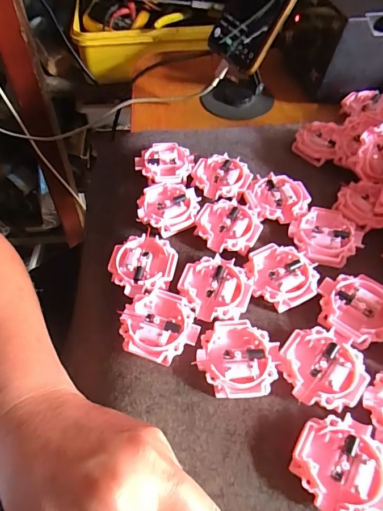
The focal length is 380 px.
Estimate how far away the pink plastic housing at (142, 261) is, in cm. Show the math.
Opposite edges: (107, 265), (176, 265)
True span ≈ 5.5 cm
Apparent span = 176 - 107 = 69 px
Distance = focal length * true span / apparent span = 380 * 5.5 / 69 = 30.3 cm
